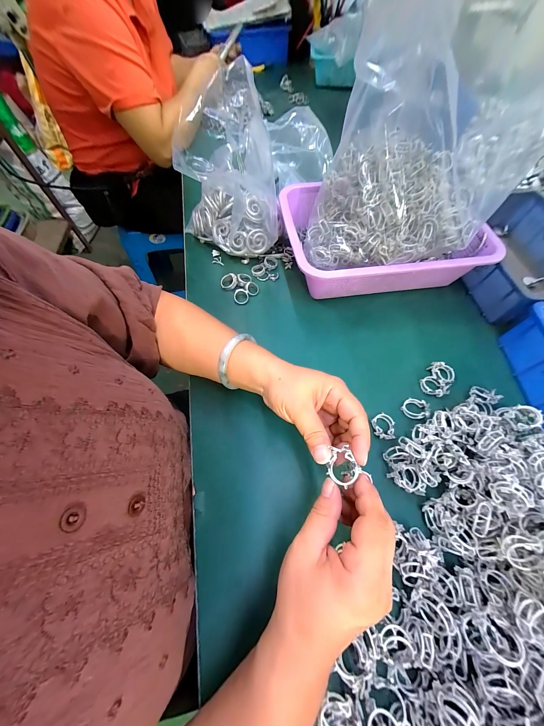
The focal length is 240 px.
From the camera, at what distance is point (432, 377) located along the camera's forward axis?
12.96 inches

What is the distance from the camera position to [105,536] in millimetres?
153

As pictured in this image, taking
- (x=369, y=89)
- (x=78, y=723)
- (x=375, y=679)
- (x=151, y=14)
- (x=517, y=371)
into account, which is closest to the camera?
(x=78, y=723)

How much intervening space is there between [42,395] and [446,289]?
21.06 inches

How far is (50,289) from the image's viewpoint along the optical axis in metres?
0.179

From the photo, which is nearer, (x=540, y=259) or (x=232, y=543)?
(x=232, y=543)

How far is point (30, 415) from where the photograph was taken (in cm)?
14.6

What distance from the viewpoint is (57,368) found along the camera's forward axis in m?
0.163

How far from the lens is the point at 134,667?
0.451 feet

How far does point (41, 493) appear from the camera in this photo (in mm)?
138

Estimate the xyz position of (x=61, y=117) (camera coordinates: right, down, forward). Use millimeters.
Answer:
(-504, -589, 581)

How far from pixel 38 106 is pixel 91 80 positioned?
1944 millimetres

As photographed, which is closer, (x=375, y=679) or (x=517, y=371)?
(x=375, y=679)

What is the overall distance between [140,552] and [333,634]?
13.3 centimetres

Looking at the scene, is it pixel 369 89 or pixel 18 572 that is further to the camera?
pixel 369 89

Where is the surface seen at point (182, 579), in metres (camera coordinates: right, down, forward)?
(-0.069, 0.166, 0.186)

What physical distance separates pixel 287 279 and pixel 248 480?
0.325 meters

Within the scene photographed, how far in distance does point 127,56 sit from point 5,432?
70.6 centimetres

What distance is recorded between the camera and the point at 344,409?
0.217 m

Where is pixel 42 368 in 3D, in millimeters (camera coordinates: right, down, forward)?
(-148, 4, 157)

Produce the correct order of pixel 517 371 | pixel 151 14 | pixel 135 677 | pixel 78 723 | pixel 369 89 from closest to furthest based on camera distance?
1. pixel 78 723
2. pixel 135 677
3. pixel 369 89
4. pixel 517 371
5. pixel 151 14

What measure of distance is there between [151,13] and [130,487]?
3.144 ft

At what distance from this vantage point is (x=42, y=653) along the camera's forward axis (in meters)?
0.115
